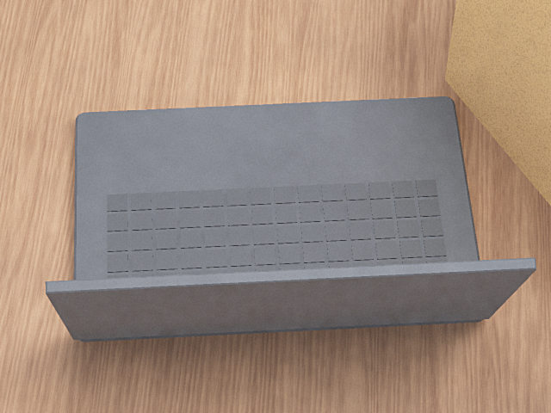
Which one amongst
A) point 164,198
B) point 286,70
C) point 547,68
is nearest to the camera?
point 547,68

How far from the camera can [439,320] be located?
3.999 feet

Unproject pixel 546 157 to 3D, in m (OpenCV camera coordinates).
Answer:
(0.213, -0.038, 1.266)

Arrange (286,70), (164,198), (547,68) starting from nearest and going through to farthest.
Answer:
(547,68) < (164,198) < (286,70)

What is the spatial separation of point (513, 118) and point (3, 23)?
45.1cm

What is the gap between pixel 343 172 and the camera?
129.7cm

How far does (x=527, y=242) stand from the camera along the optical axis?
1275mm

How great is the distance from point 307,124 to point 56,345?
0.28 metres

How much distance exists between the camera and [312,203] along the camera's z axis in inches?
50.39

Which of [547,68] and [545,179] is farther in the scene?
[545,179]

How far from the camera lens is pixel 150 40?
1.39 metres

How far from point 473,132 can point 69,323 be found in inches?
15.57

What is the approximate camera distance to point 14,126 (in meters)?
1.34

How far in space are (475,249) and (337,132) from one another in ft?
0.51

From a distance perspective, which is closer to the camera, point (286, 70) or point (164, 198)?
point (164, 198)

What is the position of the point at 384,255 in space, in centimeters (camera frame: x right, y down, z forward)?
(8.5, 3.8, 125.1)

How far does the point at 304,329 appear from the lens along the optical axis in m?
1.22

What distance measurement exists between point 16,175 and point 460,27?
37.9 centimetres

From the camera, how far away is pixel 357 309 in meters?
1.15

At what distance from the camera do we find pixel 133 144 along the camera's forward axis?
1312 millimetres

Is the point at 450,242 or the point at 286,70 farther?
the point at 286,70

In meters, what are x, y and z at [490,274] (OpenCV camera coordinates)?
(0.140, 0.045, 1.047)

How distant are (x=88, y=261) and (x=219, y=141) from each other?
15.3cm
